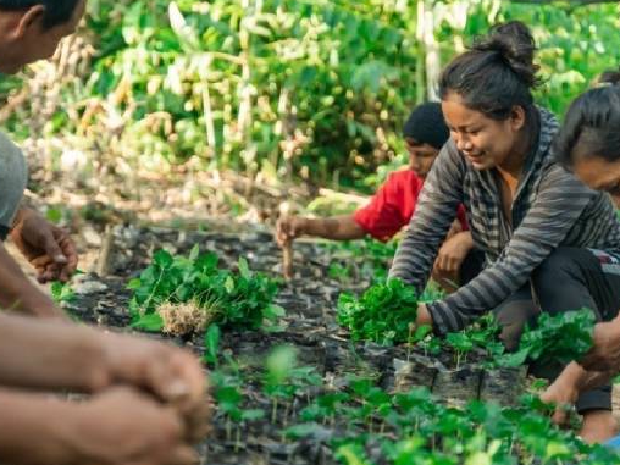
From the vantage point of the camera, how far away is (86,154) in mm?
9208

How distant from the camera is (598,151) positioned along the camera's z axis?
12.5 ft

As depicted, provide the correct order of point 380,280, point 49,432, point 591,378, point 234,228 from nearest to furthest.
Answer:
point 49,432 < point 591,378 < point 380,280 < point 234,228

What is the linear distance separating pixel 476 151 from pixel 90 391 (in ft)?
9.09

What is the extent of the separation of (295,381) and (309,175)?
247 inches

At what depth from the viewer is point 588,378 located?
14.1 feet

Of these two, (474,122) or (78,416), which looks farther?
(474,122)

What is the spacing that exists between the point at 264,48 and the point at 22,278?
21.1 ft

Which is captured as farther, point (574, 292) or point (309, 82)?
point (309, 82)

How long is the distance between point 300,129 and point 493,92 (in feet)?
17.4

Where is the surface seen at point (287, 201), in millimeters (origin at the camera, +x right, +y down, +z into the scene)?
(-144, -194, 9318)

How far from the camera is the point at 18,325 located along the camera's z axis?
2.33 metres

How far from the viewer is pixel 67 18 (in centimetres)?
415

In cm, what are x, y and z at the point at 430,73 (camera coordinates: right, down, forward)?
(78, -103, 950)

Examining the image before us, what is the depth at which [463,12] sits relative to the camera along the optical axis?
9340 millimetres

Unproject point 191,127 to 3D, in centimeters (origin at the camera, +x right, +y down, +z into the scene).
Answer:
(-82, -72, 1008)

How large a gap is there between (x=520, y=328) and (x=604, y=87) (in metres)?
1.27

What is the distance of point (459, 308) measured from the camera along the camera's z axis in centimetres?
487

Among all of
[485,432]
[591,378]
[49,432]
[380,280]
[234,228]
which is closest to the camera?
[49,432]

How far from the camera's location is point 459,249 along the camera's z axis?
18.3ft

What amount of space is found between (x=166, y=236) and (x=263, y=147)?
2370 millimetres

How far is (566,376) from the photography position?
430 cm

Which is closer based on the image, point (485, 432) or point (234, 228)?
point (485, 432)
